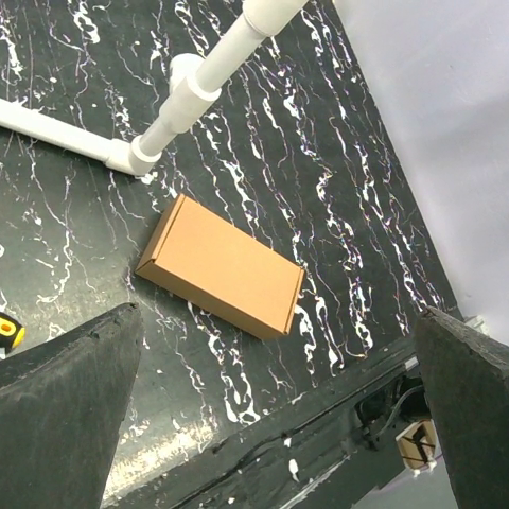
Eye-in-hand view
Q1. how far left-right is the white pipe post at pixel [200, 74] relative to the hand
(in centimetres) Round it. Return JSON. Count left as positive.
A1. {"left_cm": 7}

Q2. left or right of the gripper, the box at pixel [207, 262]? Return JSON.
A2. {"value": "left"}

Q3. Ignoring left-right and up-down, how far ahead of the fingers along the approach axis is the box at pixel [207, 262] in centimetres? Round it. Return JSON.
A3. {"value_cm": 24}

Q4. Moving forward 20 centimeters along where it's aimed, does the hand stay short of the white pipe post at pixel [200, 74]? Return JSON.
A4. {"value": true}

